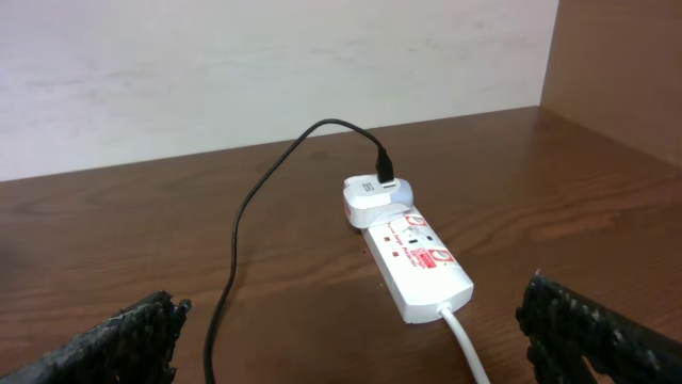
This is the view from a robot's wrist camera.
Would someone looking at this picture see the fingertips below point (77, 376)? No
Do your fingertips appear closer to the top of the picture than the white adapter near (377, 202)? No
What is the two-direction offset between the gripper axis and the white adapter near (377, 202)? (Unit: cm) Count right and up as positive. 3.8, -8.1
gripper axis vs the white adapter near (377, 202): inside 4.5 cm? No
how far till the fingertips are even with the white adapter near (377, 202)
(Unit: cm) 23.4
